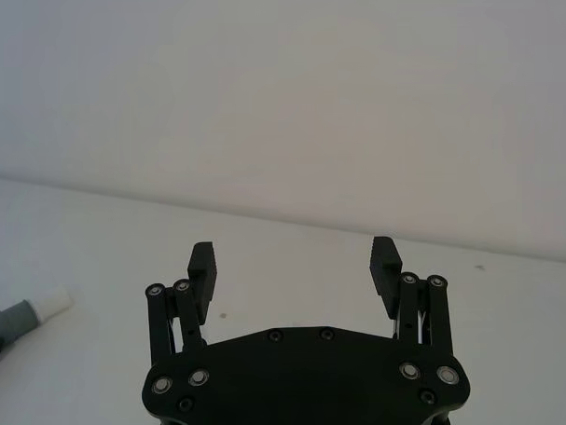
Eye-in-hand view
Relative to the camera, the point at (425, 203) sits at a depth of 17.7in.
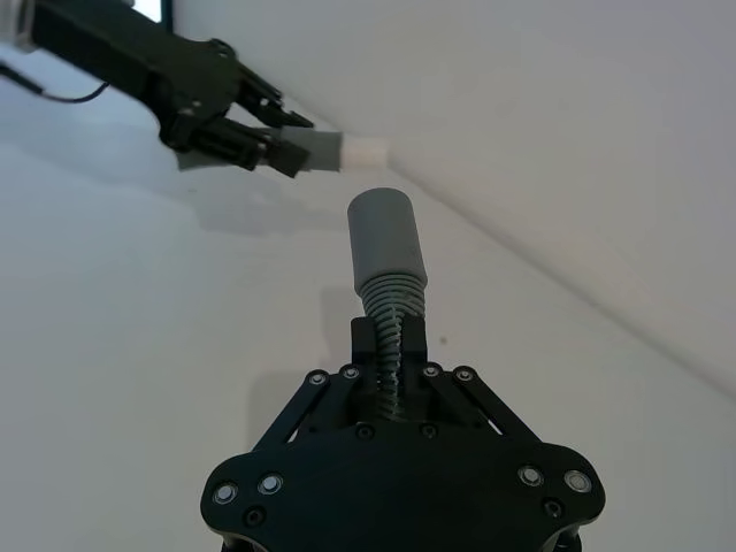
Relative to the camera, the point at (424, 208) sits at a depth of 18.5in.
